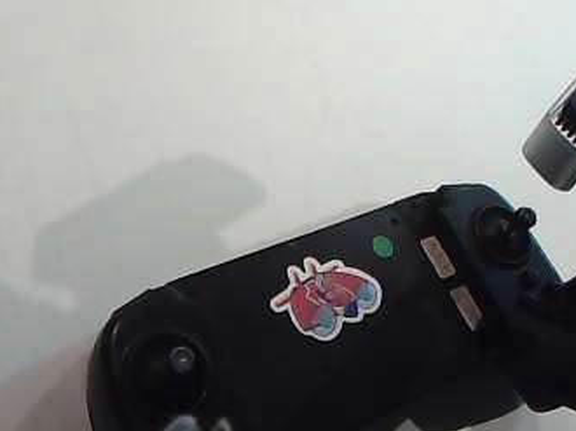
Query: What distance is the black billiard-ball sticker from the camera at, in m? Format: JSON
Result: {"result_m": null}
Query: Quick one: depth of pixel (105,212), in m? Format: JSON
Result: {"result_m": 0.340}
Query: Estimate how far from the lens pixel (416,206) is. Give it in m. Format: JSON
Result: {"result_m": 0.372}
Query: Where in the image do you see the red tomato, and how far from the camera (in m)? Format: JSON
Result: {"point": null, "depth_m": null}
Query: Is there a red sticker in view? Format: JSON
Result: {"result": true}
